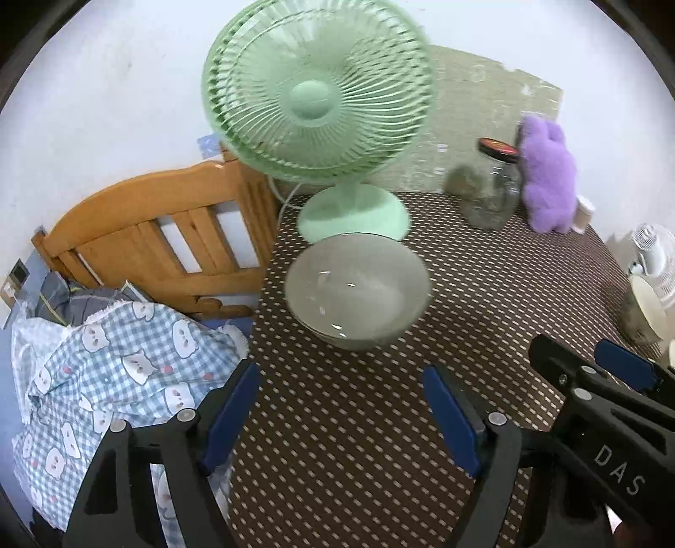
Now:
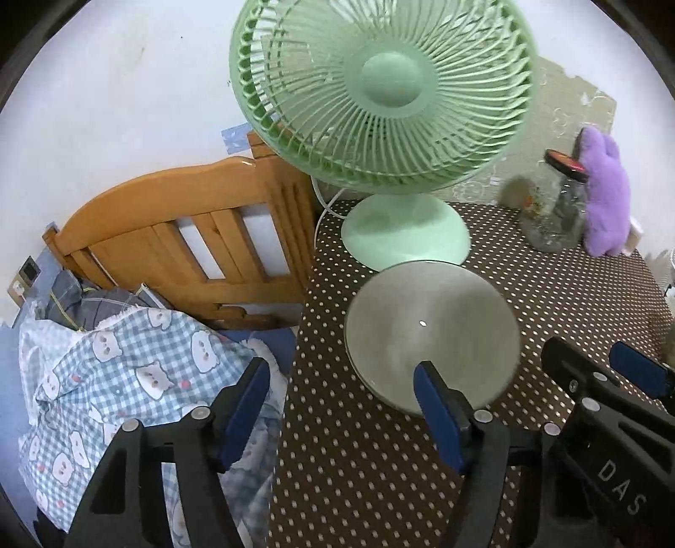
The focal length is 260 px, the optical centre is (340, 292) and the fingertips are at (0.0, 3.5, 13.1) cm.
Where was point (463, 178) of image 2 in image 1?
[382, 166]
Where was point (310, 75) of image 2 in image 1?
[258, 98]
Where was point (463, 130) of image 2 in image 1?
[372, 129]
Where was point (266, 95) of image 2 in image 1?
[229, 114]
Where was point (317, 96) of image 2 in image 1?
[263, 115]
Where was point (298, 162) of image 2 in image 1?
[254, 164]
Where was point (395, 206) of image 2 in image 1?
[341, 196]
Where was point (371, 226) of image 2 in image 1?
[322, 215]
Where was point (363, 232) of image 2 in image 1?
[316, 221]
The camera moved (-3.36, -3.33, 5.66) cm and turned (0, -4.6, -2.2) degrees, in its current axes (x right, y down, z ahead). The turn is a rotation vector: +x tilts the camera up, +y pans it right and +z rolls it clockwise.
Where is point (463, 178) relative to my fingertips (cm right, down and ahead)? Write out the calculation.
In image 1: (382, 166)
Lens distortion: too large to triangulate
Depth by eye ~ 18.3 cm
Right of the camera ~ 10.3 cm
Down from the camera ~ -9.5 cm
Offset = (right, down, depth) - fingertips = (10.3, -9.5, 18.3) - (0.0, 3.5, 13.1) = (10.3, -13.0, 5.2) cm
Would closing now pinch that exact spot? no
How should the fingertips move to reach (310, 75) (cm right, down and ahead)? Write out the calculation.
In image 1: (258, 98)
Lens distortion: too large to triangulate
Depth by eye ~ 12.2 cm
Right of the camera ~ -1.9 cm
Down from the camera ~ -13.9 cm
Offset = (right, down, depth) - fingertips = (-1.9, -13.9, 12.2) - (0.0, 3.5, 13.1) = (-1.9, -17.4, -0.9) cm
Would closing now pinch that exact spot? no
